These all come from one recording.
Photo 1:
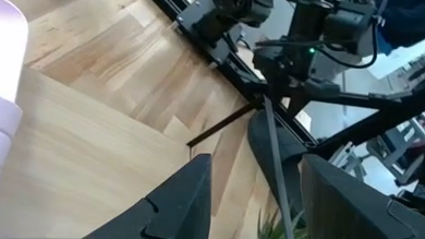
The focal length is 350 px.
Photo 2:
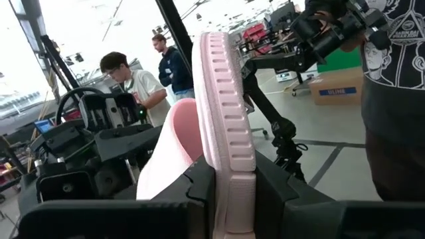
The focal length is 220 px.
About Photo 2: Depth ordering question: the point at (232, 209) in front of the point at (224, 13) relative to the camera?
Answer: yes
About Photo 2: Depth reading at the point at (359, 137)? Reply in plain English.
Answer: Roughly 2.314 m.
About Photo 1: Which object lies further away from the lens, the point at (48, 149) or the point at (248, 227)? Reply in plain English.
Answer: The point at (248, 227) is deeper.
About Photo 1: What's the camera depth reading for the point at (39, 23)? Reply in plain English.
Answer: It's roughly 0.466 m from the lens.
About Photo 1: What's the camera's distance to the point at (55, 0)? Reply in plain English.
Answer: Looks like 0.508 m.
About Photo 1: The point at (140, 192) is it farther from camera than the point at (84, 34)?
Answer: no
